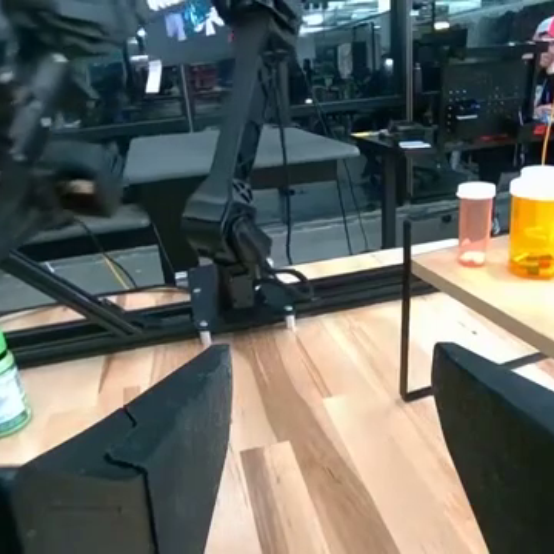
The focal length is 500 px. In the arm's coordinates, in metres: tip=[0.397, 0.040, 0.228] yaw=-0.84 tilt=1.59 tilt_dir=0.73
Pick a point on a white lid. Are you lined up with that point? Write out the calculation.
White lid: at (534, 186)
Where the gripper would land, going straight down: below the picture
Gap right in the picture ≈ 0.152 m
Gap up in the picture ≈ 0.243 m
Picture right, in the arm's axes = (cos(yaw), sin(yaw)) = (cos(-0.84), sin(-0.84)) = (0.667, -0.745)
Picture up, in the arm's axes = (-sin(yaw), cos(yaw)) = (0.745, 0.667)
Move = gap right × picture right + gap up × picture up = 0.152 × (0.667, -0.745) + 0.243 × (0.745, 0.667) = (0.282, 0.049) m
New position = tip + move = (0.397, 0.040) + (0.282, 0.049) = (0.679, 0.089) m
Distance to move = √(0.282² + 0.049²) = 0.286 m
Lined up (within 0.02 m)? 0.286 ≥ 0.02, so no
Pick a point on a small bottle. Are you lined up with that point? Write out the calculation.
Small bottle: at (476, 193)
Where the gripper would land, going straight down: below the picture
Gap right in the picture ≈ 0.121 m
Gap up in the picture ≈ 0.269 m
Picture right, in the arm's axes = (cos(yaw), sin(yaw)) = (cos(-0.84), sin(-0.84)) = (0.667, -0.745)
Picture up, in the arm's axes = (-sin(yaw), cos(yaw)) = (0.745, 0.667)
Move = gap right × picture right + gap up × picture up = 0.121 × (0.667, -0.745) + 0.269 × (0.745, 0.667) = (0.281, 0.089) m
New position = tip + move = (0.397, 0.040) + (0.281, 0.089) = (0.678, 0.129) m
Distance to move = √(0.281² + 0.089²) = 0.295 m
Lined up (within 0.02 m)? 0.295 ≥ 0.02, so no
